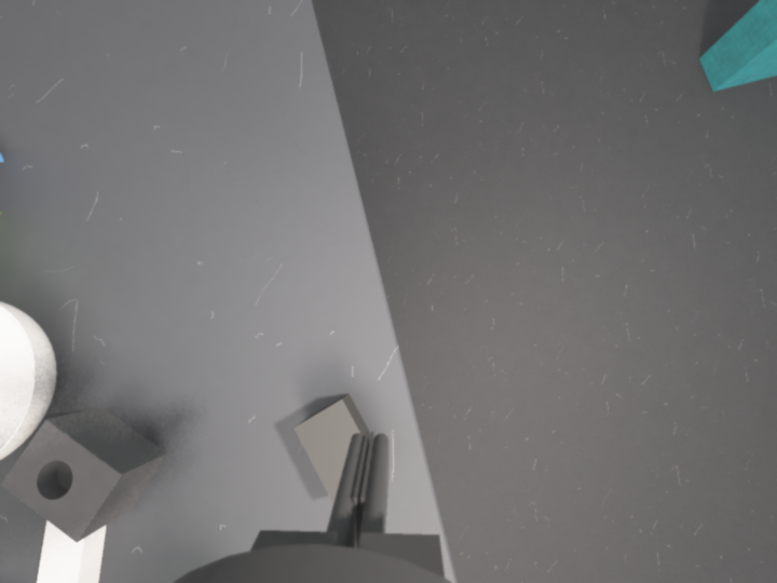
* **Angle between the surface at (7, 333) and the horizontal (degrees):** 0°
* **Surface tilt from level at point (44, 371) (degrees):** 82°
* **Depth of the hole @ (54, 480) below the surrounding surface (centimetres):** 1.6 cm
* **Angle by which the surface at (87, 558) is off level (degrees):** 90°
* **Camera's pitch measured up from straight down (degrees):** 9°
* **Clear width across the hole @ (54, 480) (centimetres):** 2.7 cm
